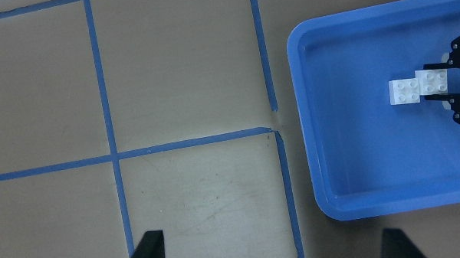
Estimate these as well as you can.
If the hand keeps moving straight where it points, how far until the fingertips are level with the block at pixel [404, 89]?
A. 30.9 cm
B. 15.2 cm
A
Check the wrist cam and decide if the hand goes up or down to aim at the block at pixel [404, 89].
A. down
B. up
B
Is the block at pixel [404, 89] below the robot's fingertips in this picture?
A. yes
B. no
B
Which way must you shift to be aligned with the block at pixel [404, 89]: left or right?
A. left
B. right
B
